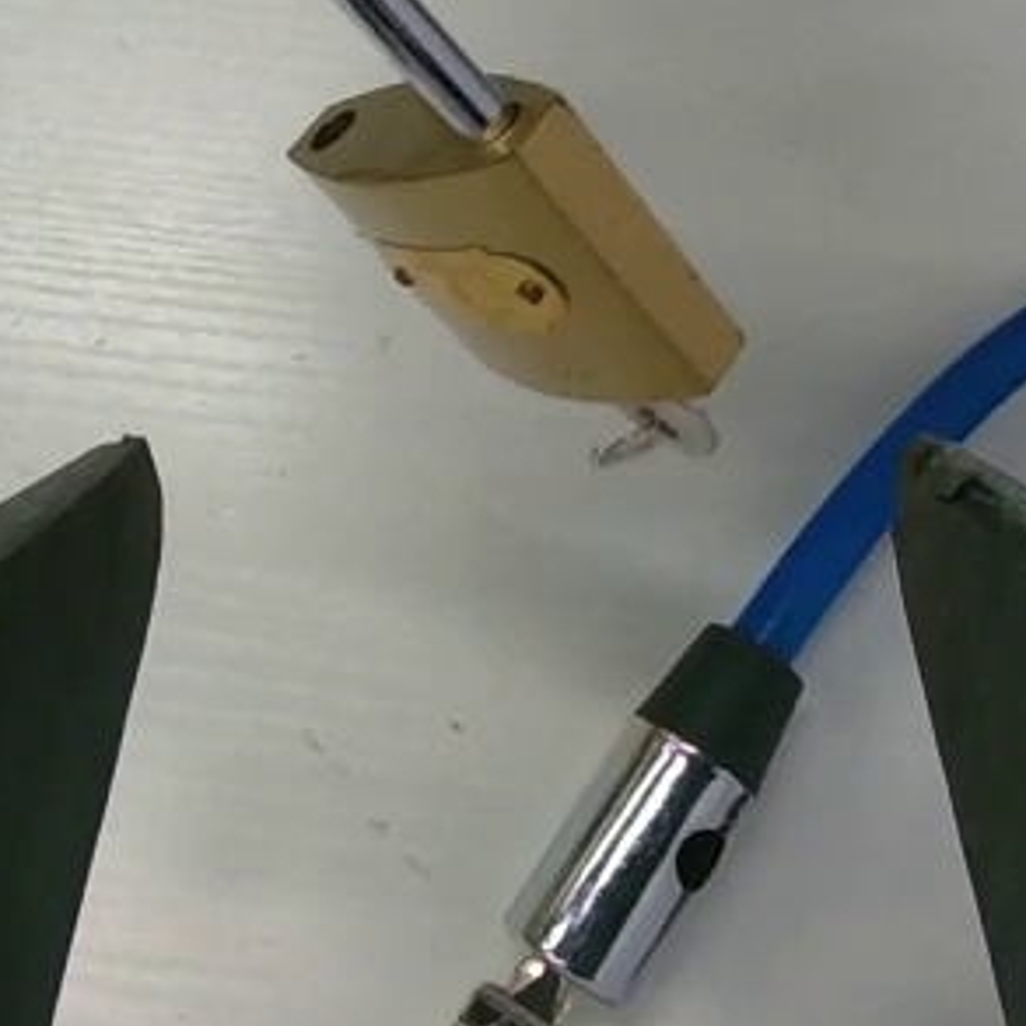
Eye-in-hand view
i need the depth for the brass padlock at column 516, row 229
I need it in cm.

About 14.2 cm.

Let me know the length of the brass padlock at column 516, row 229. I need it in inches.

Around 1.9 in long.

